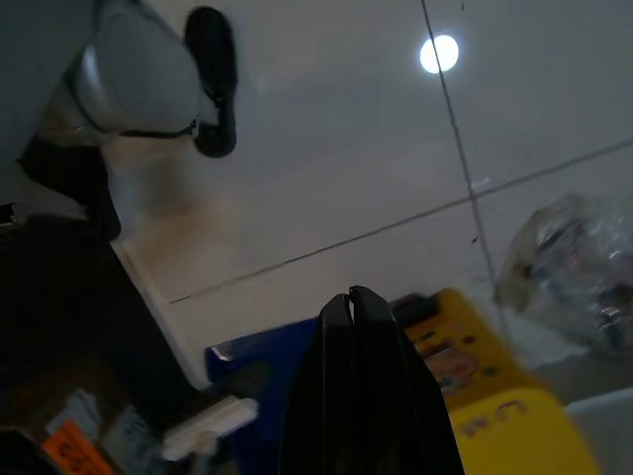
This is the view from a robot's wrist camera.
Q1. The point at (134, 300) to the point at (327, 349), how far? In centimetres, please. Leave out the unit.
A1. 68.2

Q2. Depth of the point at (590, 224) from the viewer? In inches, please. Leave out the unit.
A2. 24.4

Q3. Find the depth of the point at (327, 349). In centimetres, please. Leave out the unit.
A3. 8.1

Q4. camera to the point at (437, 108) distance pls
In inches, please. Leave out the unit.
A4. 24.0

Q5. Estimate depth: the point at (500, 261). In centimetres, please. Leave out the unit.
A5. 66.5

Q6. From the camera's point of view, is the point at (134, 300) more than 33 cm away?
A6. yes

